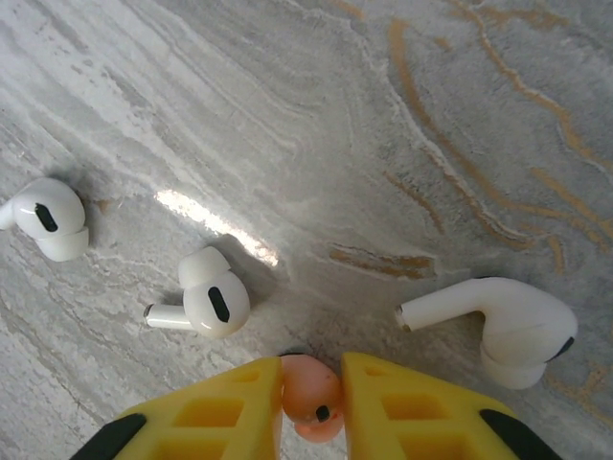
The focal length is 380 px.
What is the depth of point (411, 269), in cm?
8.5
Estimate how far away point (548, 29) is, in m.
0.066
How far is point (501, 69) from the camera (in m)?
0.069
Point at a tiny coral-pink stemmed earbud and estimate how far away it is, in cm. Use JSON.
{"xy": [308, 391], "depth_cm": 8.4}
